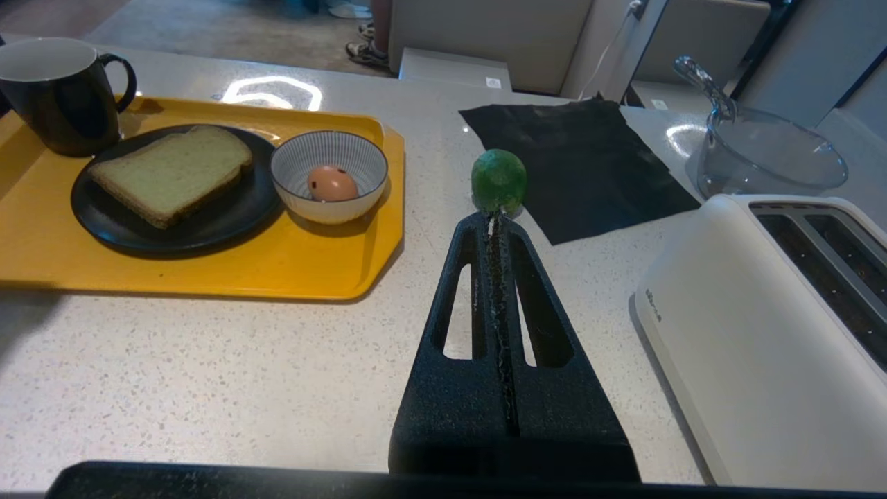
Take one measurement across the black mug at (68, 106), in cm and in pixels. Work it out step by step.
Actual size ~ 12.2 cm
Edges: (68, 38), (68, 156)
Size in pixels = 156 - 38 = 118 px
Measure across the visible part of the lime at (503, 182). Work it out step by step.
Actual size ~ 6.3 cm
Edges: (470, 177), (526, 186)
Size in pixels = sqrt((526 - 470)**2 + (186 - 177)**2) = 57 px
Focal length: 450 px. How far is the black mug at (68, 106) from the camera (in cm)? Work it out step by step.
Distance from the camera = focal length * actual size / size in pixels = 450 * 12.2 / 118 = 46.5 cm
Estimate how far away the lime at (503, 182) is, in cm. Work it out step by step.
Distance from the camera = focal length * actual size / size in pixels = 450 * 6.3 / 57 = 49.7 cm
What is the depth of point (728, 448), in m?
0.315
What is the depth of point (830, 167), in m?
0.545
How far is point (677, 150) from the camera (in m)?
0.661
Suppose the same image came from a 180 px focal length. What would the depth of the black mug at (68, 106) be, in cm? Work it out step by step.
Distance from the camera = focal length * actual size / size in pixels = 180 * 12.2 / 118 = 18.6 cm
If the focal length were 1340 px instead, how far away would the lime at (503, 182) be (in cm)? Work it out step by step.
Distance from the camera = focal length * actual size / size in pixels = 1340 * 6.3 / 57 = 148.1 cm
